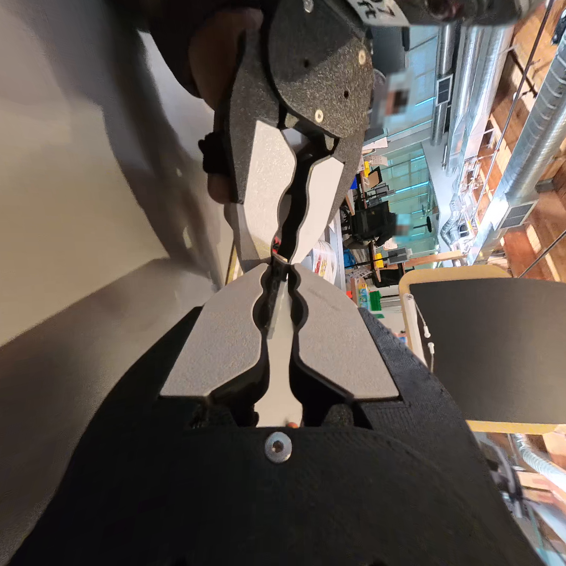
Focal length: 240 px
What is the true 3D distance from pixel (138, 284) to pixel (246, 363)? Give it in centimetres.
11.0 cm
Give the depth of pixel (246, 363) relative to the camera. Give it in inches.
2.8 in
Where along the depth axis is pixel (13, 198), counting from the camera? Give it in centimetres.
10.3 cm
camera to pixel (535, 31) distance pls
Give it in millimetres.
3234 mm
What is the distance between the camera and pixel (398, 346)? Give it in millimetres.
78 mm
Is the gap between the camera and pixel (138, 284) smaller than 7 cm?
No
